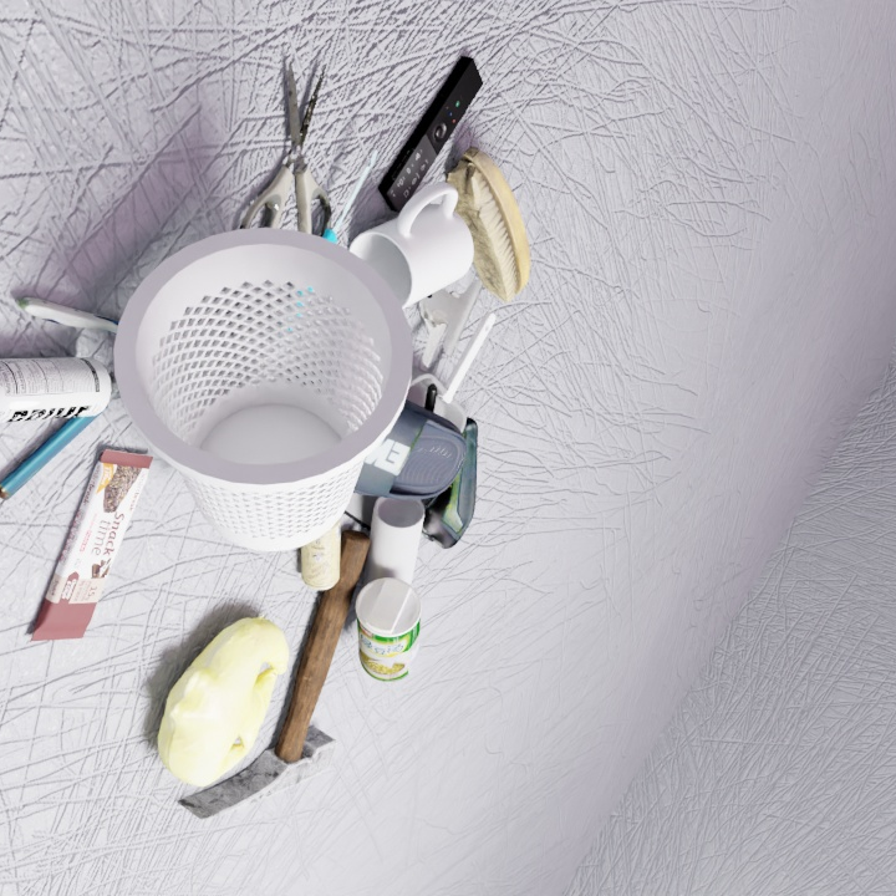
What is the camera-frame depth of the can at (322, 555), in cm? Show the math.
Opposite edges: (332, 524), (331, 588)
Actual size across the line of sight ≈ 6.3 cm
Size in pixels = sqrt((332 - 331)^2 + (588 - 524)^2) = 64 px
Focal length ≈ 1140 px
Distance = focal length * actual size / size in pixels = 1140 * 6.3 / 64 = 112.2 cm
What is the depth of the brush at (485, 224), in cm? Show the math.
Opposite edges: (468, 148), (514, 298)
Actual size across the line of sight ≈ 15.4 cm
Size in pixels = sqrt((514 - 468)^2 + (298 - 148)^2) = 157 px
Distance = focal length * actual size / size in pixels = 1140 * 15.4 / 157 = 111.8 cm
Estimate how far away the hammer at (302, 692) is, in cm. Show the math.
Opposite edges: (368, 539), (199, 818)
Actual size across the line of sight ≈ 33.6 cm
Size in pixels = sqrt((368 - 199)^2 + (818 - 539)^2) = 326 px
Distance = focal length * actual size / size in pixels = 1140 * 33.6 / 326 = 117.5 cm
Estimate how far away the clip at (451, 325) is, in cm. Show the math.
Opposite edges: (476, 279), (430, 371)
Actual size across the line of sight ≈ 10.2 cm
Size in pixels = sqrt((476 - 430)^2 + (371 - 279)^2) = 103 px
Distance = focal length * actual size / size in pixels = 1140 * 10.2 / 103 = 112.9 cm
